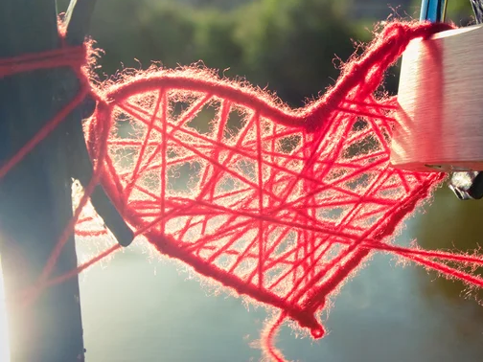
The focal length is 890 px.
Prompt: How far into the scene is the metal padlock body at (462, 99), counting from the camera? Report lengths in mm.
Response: 238mm

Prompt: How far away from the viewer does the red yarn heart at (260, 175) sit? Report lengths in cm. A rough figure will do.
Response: 26cm

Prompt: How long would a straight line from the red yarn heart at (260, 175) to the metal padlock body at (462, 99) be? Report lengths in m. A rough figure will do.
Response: 0.06m

